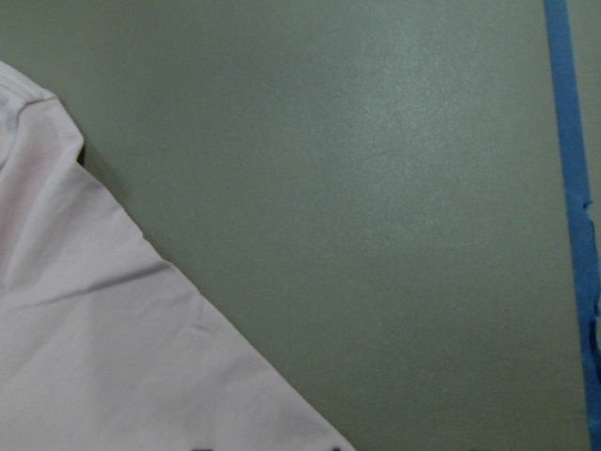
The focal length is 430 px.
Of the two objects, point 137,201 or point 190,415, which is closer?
point 190,415

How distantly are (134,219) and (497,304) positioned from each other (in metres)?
0.15

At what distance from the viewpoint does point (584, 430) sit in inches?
6.13

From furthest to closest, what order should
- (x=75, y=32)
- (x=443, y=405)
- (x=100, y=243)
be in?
(x=75, y=32) > (x=100, y=243) > (x=443, y=405)

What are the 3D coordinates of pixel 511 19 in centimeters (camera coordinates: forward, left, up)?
(19.7, -9.6, 9.3)

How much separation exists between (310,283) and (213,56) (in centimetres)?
11.4

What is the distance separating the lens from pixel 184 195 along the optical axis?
186 mm

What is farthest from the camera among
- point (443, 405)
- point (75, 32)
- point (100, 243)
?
point (75, 32)

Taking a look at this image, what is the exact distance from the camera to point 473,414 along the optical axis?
0.522 feet

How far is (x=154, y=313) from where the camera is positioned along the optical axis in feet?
0.57

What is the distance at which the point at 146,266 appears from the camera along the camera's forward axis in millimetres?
179

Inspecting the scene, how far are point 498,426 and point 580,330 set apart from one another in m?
0.05

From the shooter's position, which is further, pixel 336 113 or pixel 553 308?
pixel 336 113

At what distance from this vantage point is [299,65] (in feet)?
0.65

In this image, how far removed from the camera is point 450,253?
17.4cm

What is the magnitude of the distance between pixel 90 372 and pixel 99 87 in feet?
0.41

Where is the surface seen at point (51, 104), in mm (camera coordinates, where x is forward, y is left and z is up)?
(196, 113, 54)

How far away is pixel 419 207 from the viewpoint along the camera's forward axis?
0.18m

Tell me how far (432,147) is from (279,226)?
2.88 inches

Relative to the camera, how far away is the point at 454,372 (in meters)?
0.16

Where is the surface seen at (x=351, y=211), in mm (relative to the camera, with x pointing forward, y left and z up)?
(180, -21, 5)

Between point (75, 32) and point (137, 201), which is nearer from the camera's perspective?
point (137, 201)

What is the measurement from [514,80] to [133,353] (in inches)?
7.75
